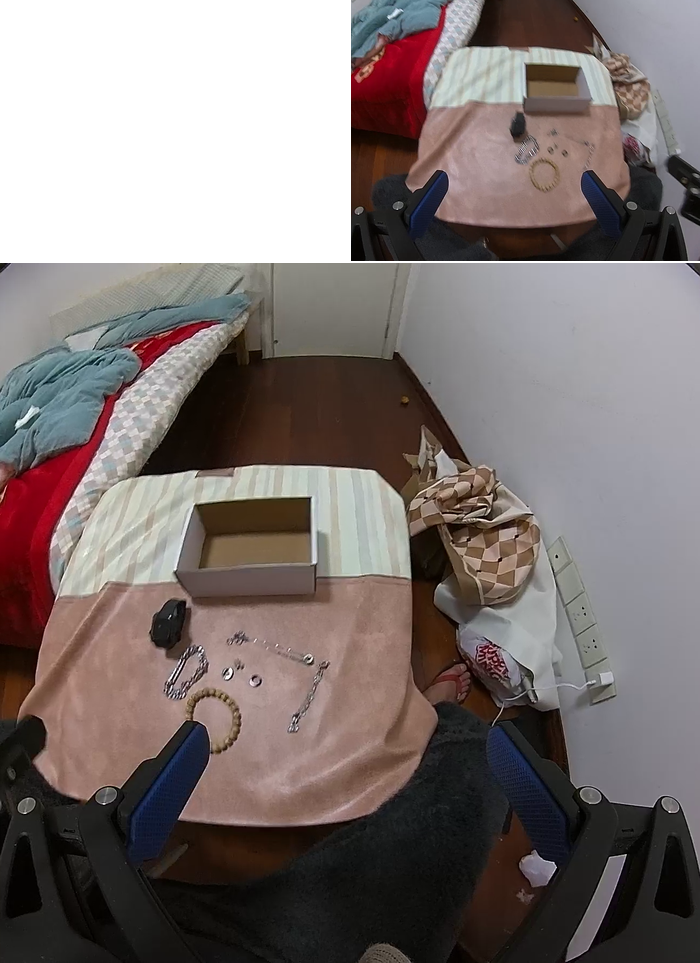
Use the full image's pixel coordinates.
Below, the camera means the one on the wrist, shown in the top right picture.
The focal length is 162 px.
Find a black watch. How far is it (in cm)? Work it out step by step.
Pixel: (518, 126)
Opposite edges: (516, 137), (519, 111)
Size in the image = √((519 - 516)² + (137 - 111)²) = 26 px
Physical size ≈ 6.5 cm
Depth = focal length × physical size / size in the image = 162 × 6.5 / 26 = 40.5 cm
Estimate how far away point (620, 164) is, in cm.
36.6
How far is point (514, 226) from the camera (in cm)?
31.2
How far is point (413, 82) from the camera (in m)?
0.447
